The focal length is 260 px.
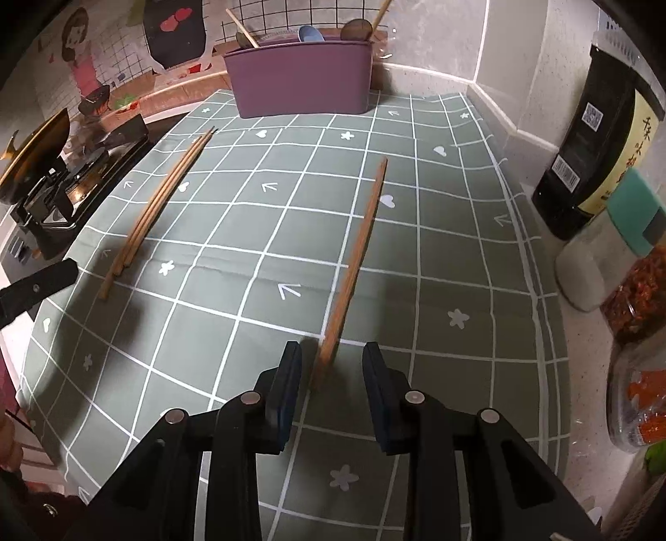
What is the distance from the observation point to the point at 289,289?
0.494ft

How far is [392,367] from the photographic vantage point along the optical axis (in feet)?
0.412

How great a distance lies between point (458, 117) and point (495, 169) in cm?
12.6

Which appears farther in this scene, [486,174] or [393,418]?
[486,174]

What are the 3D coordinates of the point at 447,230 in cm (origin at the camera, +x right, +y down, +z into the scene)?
(8.6, -3.9, 17.3)

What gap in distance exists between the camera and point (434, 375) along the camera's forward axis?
0.396ft

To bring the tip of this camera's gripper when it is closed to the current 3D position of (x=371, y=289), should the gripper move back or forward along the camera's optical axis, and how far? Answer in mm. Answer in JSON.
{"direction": "forward", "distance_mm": 20}

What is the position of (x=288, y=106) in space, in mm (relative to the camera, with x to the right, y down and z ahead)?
(-57, -234, 277)

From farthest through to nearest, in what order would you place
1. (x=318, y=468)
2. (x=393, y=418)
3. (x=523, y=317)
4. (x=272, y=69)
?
1. (x=272, y=69)
2. (x=523, y=317)
3. (x=318, y=468)
4. (x=393, y=418)

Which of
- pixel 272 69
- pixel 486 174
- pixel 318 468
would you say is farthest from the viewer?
pixel 272 69

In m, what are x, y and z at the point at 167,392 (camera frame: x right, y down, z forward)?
(-0.097, 0.065, 0.118)

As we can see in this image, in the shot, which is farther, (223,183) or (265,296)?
(223,183)

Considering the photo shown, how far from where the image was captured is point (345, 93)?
10.07 inches

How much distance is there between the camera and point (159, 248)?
0.174 m

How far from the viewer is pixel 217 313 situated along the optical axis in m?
0.144

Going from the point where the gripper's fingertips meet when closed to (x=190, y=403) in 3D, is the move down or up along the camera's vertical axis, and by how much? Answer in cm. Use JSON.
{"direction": "down", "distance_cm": 3.1}

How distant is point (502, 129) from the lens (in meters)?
0.189

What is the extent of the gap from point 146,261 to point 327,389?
6.72 inches

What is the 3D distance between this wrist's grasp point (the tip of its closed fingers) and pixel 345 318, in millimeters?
21

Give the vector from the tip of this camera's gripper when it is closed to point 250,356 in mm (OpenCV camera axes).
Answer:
(-45, 3, 1)

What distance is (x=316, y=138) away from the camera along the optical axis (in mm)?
242

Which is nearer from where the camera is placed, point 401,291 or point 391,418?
point 391,418

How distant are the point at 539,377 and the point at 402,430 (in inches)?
4.50

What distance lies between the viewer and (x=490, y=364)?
0.119m

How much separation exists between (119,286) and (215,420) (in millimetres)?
169

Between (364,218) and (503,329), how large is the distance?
0.122 metres

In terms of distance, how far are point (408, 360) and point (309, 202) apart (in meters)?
0.134
